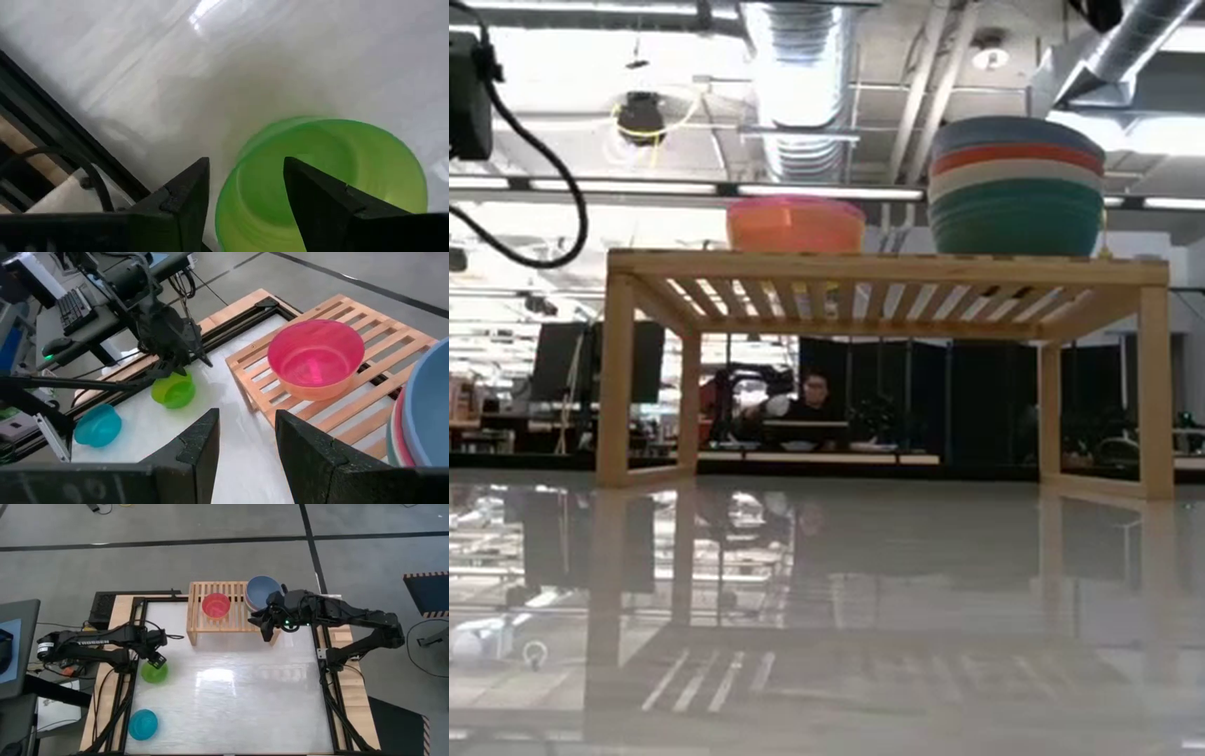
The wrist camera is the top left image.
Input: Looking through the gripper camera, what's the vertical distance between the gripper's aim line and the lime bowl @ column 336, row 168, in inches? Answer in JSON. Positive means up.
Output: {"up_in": -1.2}
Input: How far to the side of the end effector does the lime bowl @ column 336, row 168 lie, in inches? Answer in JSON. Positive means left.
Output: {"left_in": -2.8}
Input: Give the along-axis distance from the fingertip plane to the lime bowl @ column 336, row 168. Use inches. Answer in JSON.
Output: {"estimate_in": 2.0}
